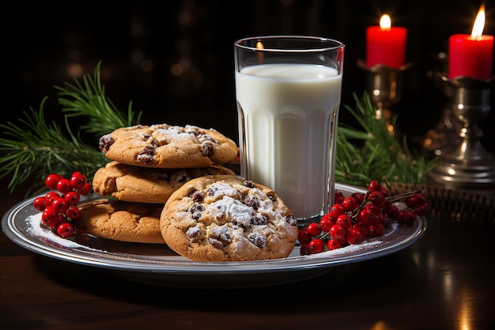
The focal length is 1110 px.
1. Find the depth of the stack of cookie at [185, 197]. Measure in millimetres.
698 millimetres
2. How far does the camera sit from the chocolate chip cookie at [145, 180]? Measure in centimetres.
72.2 centimetres
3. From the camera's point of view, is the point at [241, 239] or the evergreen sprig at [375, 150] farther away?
the evergreen sprig at [375, 150]
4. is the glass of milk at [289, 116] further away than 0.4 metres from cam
yep
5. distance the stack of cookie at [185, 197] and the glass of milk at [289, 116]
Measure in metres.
0.098 metres
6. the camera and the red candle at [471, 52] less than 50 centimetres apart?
nope
